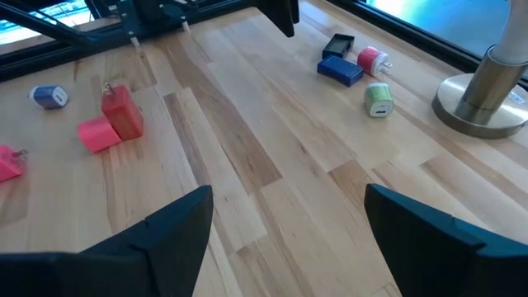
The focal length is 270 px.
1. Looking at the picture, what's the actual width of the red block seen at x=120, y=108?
0.041 metres
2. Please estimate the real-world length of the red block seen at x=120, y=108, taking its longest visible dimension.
0.068 metres
